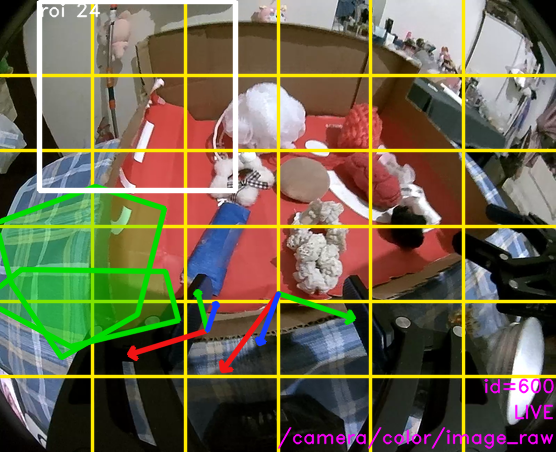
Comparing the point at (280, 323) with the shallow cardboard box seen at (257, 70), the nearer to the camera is the point at (280, 323).
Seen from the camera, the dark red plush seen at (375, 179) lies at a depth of 19.8 centimetres.
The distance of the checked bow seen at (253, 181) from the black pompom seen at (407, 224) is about 14.9 centimetres.
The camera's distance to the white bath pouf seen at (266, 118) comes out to 18.9 centimetres.
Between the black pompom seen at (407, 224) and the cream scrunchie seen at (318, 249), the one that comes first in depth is the cream scrunchie.
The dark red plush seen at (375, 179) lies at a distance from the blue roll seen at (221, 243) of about 15.9 centimetres.
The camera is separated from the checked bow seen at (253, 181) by 18.9 centimetres.
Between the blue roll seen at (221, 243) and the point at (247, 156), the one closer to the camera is the blue roll seen at (221, 243).
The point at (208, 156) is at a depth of 22.3 centimetres.
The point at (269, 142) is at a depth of 20.7 centimetres.
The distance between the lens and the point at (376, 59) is 21.4 centimetres.
